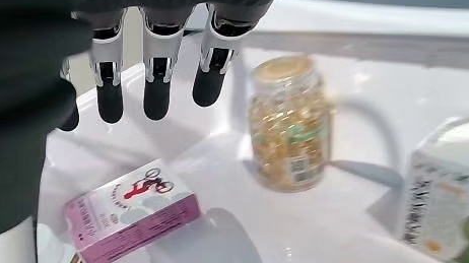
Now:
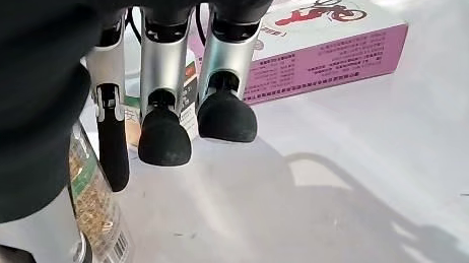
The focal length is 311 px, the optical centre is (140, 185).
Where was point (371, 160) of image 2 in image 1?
out of view
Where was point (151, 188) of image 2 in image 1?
out of view
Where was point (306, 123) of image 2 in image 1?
out of view
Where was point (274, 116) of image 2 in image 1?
out of view
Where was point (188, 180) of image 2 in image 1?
out of view
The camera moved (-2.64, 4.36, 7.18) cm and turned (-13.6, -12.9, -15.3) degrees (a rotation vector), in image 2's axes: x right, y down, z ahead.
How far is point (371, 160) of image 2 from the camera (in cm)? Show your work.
In image 1: out of view, so can't triangulate
Depth: about 12.7 cm
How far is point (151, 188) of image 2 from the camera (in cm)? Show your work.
In image 1: out of view, so can't triangulate
Depth: about 15.3 cm
